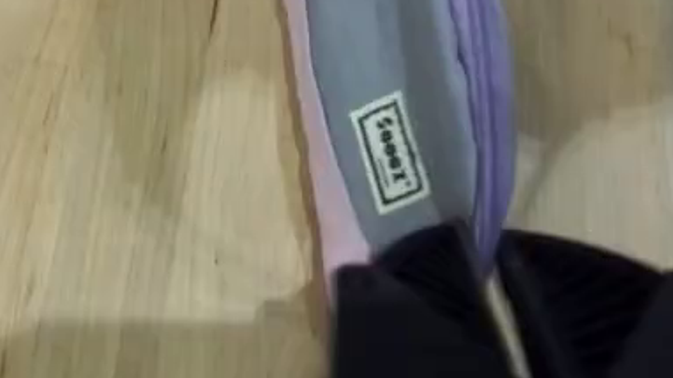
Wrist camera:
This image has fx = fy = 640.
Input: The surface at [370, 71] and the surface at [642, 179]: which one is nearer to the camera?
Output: the surface at [370, 71]
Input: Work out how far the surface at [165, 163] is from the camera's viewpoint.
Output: 0.27 m
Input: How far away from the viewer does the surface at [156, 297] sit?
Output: 0.25 m
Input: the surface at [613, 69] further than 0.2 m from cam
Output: yes
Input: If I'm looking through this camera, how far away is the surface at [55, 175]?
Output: 0.26 m
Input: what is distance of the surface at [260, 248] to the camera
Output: 0.27 m
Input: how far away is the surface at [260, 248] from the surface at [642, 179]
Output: 0.19 m
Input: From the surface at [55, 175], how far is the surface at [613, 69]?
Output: 0.27 m
